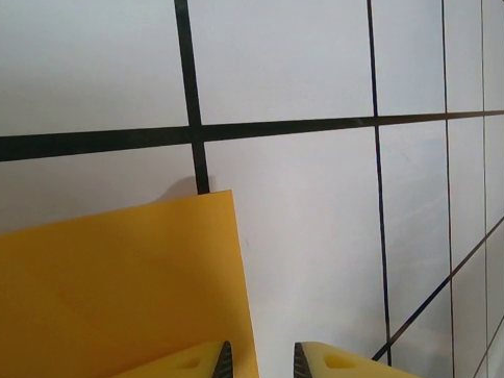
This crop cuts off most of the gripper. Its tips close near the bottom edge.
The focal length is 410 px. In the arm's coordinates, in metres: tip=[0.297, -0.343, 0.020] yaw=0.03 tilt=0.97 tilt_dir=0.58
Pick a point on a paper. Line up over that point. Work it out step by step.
Paper: pixel (81, 291)
Going straight down, the gripper lands at: (227, 348)
Offset right in the picture ~ -0.036 m
Offset up in the picture ~ 0.020 m
Picture right, in the arm's axes = (cos(yaw), sin(yaw)) = (cos(0.03), sin(0.03)) = (1.000, 0.030)
Picture up, in the arm's axes = (-sin(yaw), cos(yaw)) = (-0.030, 1.000)
Move = offset right * picture right + offset up * picture up = -0.036 * (1.000, 0.030) + 0.020 * (-0.030, 1.000) = (-0.037, 0.019) m
Goal = tip + move = (0.297, -0.343) + (-0.037, 0.019) = (0.260, -0.324) m
Distance to move = sqrt((-0.037)**2 + 0.019**2) = 0.042 m
Already lined up (within 0.02 m)? 0.042 >= 0.02, so no
